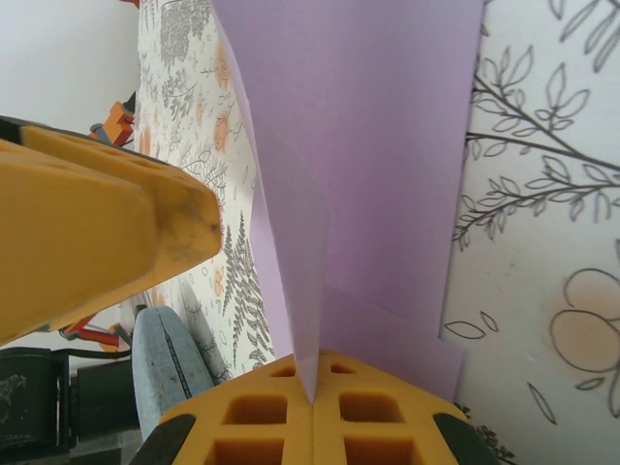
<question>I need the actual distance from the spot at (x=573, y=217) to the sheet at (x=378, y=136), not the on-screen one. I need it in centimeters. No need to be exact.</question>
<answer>~5 cm.</answer>
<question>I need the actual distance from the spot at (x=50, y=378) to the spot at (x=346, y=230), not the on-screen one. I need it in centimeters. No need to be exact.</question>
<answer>~33 cm.</answer>
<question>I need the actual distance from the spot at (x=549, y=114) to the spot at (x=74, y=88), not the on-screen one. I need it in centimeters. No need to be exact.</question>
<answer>~58 cm.</answer>
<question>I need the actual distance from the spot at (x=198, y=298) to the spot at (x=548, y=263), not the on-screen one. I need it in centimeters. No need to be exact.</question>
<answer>~22 cm.</answer>
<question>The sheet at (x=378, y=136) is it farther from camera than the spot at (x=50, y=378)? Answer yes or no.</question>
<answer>No.</answer>
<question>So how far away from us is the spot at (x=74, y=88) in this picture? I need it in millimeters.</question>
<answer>~497 mm.</answer>
